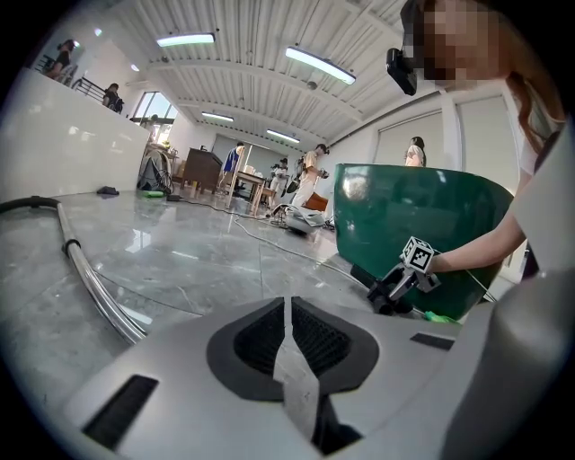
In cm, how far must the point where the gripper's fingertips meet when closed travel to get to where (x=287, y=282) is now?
28.5

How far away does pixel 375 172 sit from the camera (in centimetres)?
59.8

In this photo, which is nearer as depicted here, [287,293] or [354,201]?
[287,293]

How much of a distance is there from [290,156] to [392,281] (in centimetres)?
588.4

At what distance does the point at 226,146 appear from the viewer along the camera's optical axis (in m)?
4.787

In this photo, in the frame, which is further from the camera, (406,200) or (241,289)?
(406,200)

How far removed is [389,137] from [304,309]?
353.8 cm

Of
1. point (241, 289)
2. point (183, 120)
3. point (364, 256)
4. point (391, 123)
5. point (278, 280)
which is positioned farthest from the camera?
point (183, 120)

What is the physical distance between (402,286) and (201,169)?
2820mm

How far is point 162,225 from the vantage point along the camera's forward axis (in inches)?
17.39

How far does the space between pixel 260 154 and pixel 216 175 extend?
3.104m

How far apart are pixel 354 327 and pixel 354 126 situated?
4.262m

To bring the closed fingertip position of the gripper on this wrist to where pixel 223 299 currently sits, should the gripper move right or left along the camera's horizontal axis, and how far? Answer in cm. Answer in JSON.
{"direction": "left", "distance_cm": 13.3}

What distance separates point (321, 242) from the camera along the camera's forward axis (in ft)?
3.715

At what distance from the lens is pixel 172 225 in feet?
1.583

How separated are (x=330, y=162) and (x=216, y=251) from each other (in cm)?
458.1

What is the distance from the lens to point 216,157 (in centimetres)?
223.7

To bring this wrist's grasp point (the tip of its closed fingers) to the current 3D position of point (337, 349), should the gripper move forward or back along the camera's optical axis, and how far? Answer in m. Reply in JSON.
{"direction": "back", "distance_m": 0.046}

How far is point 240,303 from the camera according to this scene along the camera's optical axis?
0.245m

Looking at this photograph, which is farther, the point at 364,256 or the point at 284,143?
the point at 284,143

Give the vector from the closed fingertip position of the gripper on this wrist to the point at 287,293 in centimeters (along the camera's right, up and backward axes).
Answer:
(-0.4, -10.4, -21.6)

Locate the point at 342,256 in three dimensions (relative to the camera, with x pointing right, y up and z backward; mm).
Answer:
(360, -161, -824)

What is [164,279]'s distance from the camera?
0.711 ft

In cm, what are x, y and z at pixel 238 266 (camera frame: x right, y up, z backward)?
(-14.1, -10.3, -38.1)

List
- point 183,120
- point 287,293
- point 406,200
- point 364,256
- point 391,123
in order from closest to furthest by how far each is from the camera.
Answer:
point 287,293
point 406,200
point 364,256
point 391,123
point 183,120

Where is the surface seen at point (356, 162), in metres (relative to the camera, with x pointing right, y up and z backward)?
(1.640, 1.633, -2.791)

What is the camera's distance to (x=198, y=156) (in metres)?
1.957
